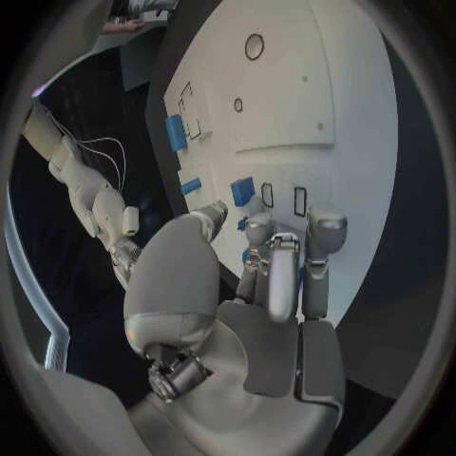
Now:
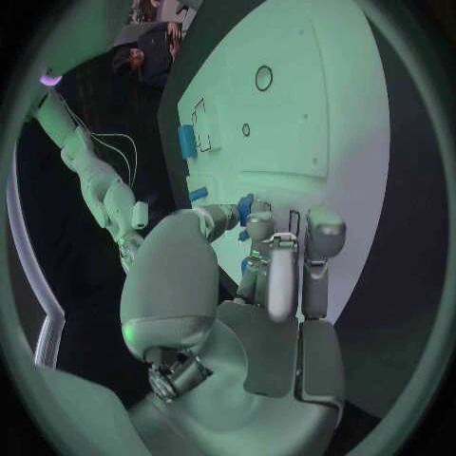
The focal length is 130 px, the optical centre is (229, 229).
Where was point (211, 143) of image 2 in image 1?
[201, 129]
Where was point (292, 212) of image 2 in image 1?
[297, 189]
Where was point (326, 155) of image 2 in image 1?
[332, 119]
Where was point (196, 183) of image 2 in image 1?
[188, 176]
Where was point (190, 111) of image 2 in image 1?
[177, 99]
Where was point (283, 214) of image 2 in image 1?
[287, 193]
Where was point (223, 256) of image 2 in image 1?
[222, 250]
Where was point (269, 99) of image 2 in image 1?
[262, 68]
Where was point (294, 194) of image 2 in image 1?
[297, 168]
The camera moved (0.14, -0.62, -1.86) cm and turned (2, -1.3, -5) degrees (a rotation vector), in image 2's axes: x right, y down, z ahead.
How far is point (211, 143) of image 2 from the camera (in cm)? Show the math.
Same point in image 1: (201, 129)
Lens distortion: too large to triangulate
Depth ≈ 18.0 cm
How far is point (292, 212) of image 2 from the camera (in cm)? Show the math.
Same point in image 1: (297, 189)
Lens distortion: too large to triangulate
Depth ≈ 12.6 cm
